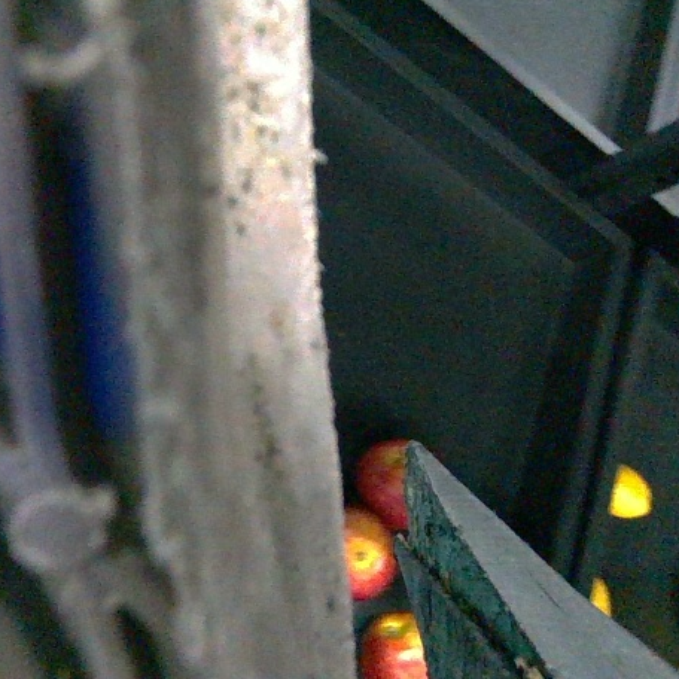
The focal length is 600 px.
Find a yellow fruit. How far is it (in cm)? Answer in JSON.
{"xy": [630, 501], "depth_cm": 67.9}
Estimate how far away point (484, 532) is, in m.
0.078
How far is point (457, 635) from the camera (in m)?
0.076
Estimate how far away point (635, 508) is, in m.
0.683
